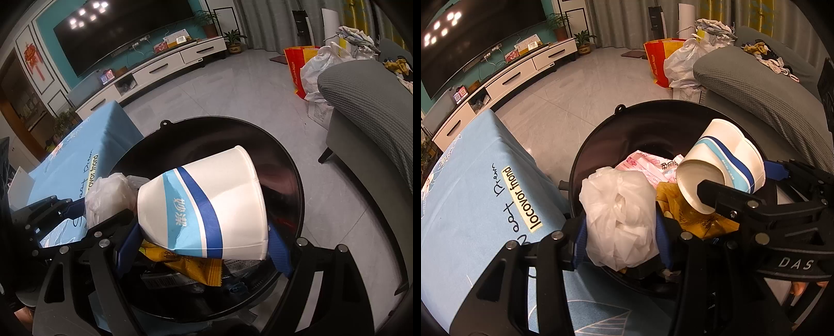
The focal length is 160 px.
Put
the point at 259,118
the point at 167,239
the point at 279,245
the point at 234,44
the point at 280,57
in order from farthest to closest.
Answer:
1. the point at 234,44
2. the point at 280,57
3. the point at 259,118
4. the point at 167,239
5. the point at 279,245

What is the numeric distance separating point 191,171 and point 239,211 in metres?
0.045

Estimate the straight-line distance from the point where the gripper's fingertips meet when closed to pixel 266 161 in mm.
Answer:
83

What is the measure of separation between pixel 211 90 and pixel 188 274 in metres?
1.309

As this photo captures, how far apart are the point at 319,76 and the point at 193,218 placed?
50.4 cm

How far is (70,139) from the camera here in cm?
43.0

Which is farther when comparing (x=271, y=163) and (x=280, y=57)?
(x=280, y=57)

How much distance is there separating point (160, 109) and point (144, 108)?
10.38 inches

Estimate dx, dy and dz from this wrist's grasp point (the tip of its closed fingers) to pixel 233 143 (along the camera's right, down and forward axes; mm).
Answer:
(37, -67, 69)

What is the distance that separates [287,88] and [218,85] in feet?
1.888

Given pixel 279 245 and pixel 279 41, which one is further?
pixel 279 41

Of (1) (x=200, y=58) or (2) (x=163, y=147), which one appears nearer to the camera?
(2) (x=163, y=147)

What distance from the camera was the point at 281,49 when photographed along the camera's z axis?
4.730ft

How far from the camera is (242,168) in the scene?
11.0cm

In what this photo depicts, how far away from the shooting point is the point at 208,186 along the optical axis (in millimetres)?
108

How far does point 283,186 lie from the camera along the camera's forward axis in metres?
0.133

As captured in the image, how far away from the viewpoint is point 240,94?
40.60 inches

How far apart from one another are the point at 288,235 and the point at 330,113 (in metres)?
0.763

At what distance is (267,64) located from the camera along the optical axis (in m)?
1.308

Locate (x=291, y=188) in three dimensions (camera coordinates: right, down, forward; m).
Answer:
(0.073, 0.017, 0.118)

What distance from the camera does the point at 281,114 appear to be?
78.3 centimetres

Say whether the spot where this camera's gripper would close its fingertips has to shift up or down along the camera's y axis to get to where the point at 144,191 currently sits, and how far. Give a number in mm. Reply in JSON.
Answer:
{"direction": "up", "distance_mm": 20}

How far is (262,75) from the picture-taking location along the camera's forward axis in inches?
45.55

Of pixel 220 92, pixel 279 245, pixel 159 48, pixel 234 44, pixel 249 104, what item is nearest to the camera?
pixel 279 245

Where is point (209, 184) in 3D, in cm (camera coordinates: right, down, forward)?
(0.3, 1.1, 10.9)

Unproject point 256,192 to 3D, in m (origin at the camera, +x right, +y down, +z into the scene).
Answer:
(0.033, 0.016, 0.098)

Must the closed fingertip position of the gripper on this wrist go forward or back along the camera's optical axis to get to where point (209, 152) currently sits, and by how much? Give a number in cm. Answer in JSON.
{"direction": "forward", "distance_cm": 9.8}
